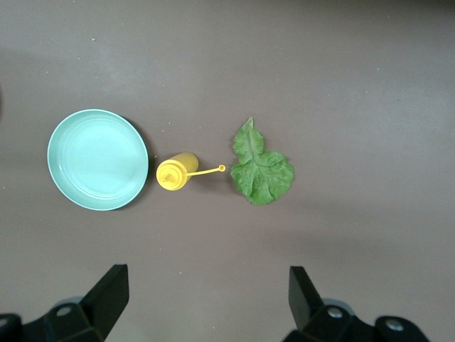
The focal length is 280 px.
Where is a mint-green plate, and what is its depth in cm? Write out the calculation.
Pixel: (97, 152)
Edge pixels: (47, 159), (147, 159)
Span in the image = 147 - 47 = 100 px
True span ≈ 19.5 cm
Distance from the camera = focal length * true span / span in the image = 280 * 19.5 / 100 = 54.6 cm
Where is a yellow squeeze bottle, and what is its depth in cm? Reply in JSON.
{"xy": [175, 170], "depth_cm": 40.3}
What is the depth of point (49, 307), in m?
0.613
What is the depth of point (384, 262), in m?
0.578
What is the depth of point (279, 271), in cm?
58.6
